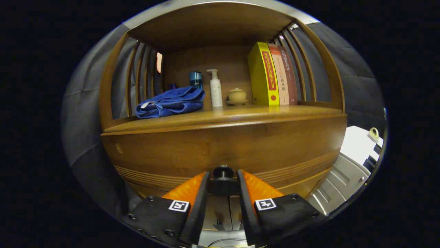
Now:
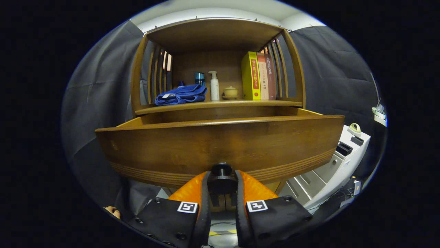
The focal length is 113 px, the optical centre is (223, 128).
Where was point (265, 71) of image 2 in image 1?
[281, 66]
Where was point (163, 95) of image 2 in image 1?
[142, 105]
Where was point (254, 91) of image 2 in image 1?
[270, 93]
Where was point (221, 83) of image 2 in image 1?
[224, 84]
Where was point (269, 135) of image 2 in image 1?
moved
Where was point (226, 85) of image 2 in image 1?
[230, 86]
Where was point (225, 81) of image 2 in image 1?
[229, 82]
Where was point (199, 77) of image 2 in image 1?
[195, 77]
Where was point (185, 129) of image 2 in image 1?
moved
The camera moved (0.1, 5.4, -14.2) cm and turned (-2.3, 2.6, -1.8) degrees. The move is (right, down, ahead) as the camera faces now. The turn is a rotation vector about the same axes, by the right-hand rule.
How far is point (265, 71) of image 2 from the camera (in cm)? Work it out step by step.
Same point in image 1: (281, 66)
Lens distortion: too large to triangulate
Estimated depth ~ 43.1 cm
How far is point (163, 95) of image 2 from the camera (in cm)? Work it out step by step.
Same point in image 1: (142, 105)
Lens distortion: too large to triangulate
Estimated depth ~ 36.7 cm
